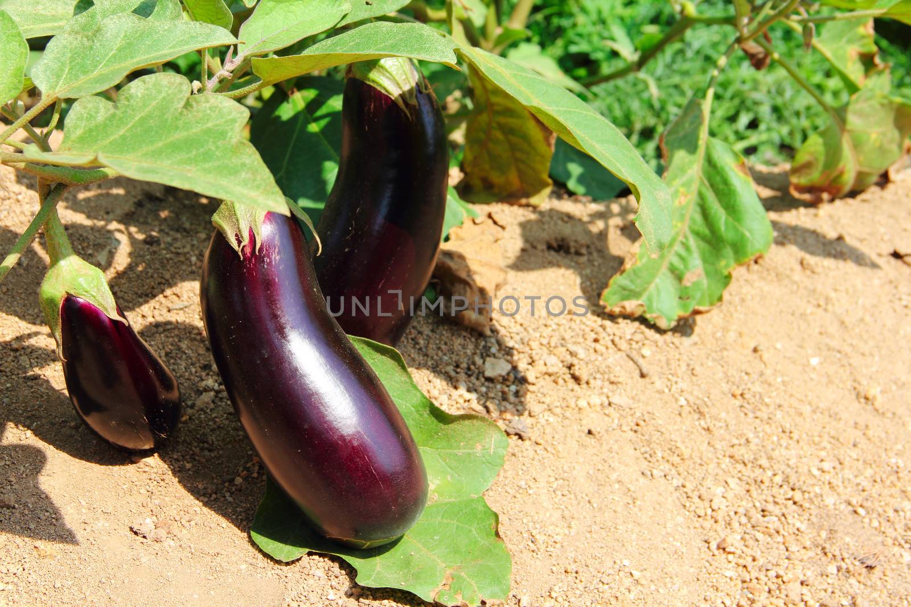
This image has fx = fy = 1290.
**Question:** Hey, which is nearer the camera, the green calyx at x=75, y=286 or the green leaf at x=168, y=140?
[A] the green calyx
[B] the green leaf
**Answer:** B

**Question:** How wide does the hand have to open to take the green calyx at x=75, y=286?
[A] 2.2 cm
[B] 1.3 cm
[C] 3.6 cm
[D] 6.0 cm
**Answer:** C

